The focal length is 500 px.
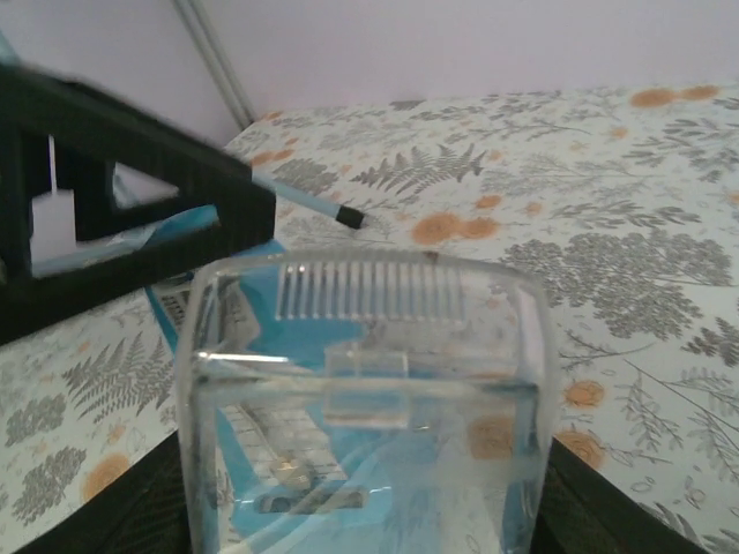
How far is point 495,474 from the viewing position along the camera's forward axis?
67mm

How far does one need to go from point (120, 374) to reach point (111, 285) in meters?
0.388

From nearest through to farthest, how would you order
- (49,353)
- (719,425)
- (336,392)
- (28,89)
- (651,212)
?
(336,392)
(28,89)
(719,425)
(651,212)
(49,353)

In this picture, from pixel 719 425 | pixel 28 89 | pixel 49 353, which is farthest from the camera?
pixel 49 353

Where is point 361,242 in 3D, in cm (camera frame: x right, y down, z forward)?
(-0.8, -3.3, 48.5)

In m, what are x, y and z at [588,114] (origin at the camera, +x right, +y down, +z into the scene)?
(0.227, -0.169, 0.523)

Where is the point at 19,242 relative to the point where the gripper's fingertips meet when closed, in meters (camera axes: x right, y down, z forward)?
(-0.075, -0.042, 0.010)

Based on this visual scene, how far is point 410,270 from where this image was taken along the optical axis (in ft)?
0.217

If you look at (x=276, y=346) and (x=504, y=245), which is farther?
(x=504, y=245)

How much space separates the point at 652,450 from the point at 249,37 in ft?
2.540

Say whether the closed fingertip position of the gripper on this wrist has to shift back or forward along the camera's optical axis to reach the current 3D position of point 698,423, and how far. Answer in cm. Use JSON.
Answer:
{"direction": "forward", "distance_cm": 16.9}

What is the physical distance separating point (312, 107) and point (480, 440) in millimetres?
813

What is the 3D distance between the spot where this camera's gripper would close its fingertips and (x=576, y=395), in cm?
24.0

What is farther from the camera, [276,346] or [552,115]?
[552,115]

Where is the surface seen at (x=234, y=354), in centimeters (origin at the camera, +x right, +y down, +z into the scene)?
(-1.8, 1.0, 6.4)

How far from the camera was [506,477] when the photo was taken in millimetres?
67

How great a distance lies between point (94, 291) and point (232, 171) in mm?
45

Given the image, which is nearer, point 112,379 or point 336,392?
point 336,392

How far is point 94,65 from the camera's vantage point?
0.688 m

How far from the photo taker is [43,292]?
0.109 m

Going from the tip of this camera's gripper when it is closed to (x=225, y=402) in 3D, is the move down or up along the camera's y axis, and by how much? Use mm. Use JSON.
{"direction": "up", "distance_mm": 18}

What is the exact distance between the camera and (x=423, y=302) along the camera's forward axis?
0.214 ft

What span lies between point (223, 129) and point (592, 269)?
71.5 cm

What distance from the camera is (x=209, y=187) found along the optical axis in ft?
0.396

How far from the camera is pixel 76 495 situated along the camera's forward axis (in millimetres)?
360

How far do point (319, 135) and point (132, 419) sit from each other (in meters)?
0.468

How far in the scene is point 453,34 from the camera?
605 millimetres
